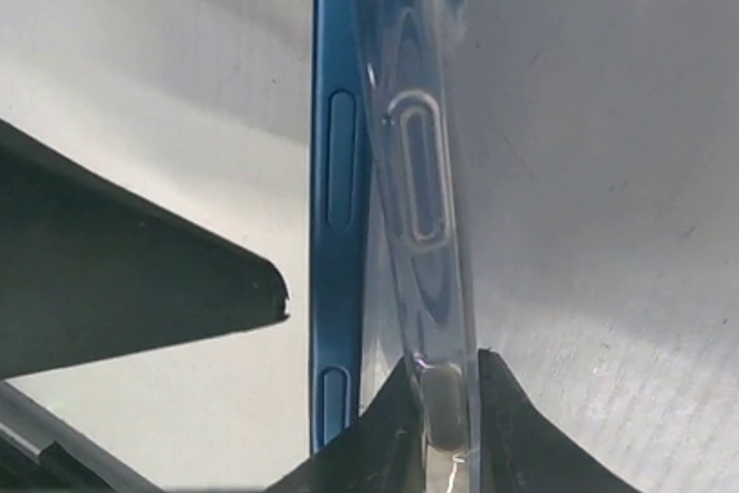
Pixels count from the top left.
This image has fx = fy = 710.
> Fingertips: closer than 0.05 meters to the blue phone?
no
